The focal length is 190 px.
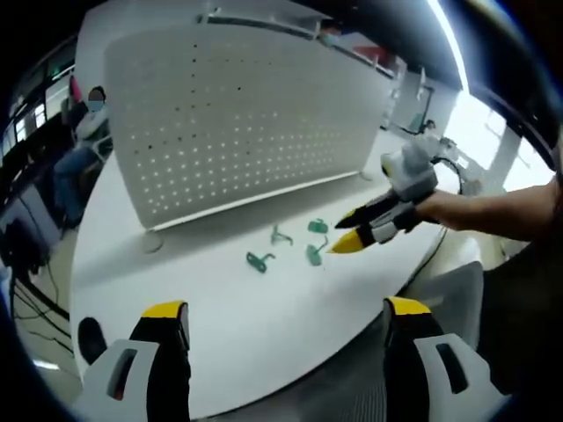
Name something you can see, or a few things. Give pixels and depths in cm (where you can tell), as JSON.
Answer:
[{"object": "grey chair", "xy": [449, 290]}, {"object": "person", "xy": [89, 114]}, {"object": "white table", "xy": [220, 308], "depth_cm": 24.6}, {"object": "upright white pegboard", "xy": [238, 114], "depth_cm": 28.3}]

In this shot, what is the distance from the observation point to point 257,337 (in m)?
0.223

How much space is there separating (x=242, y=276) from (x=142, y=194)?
233 mm

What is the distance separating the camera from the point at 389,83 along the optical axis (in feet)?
1.380

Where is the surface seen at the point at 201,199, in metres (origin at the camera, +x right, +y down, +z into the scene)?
(-0.168, -0.032, 0.352)

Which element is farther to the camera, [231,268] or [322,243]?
[322,243]

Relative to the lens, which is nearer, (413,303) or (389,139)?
(413,303)

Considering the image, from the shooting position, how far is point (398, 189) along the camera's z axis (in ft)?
0.683

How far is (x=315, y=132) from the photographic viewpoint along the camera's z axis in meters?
0.406

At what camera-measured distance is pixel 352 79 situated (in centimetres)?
34.6

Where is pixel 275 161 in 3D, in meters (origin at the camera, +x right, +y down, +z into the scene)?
(-0.018, -0.118, 0.401)

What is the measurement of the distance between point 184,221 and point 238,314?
0.747 ft

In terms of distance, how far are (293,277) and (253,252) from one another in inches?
3.33

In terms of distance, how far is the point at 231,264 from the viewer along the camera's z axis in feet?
1.008

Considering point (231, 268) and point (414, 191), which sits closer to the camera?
point (414, 191)

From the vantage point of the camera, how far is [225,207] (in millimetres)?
404

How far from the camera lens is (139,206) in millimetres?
272

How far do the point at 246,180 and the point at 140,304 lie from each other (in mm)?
324
